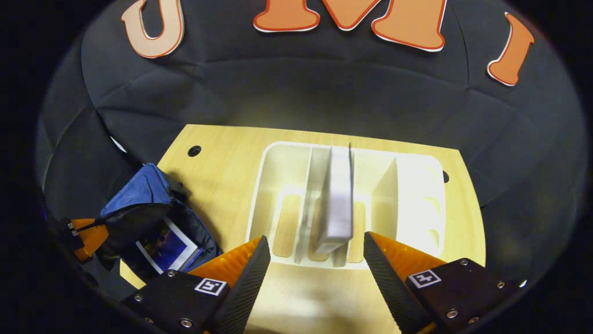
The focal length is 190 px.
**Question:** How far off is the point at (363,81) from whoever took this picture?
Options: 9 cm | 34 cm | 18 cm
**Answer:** 34 cm

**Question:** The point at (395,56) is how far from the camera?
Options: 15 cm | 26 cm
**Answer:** 26 cm

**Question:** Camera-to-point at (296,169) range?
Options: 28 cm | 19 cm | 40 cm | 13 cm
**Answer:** 40 cm

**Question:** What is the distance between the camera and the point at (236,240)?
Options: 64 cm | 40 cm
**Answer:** 40 cm

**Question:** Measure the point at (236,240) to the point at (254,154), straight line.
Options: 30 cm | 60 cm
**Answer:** 30 cm

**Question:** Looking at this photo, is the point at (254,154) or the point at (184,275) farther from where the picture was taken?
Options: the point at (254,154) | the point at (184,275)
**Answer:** the point at (254,154)

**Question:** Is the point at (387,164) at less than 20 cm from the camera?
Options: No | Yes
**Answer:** No

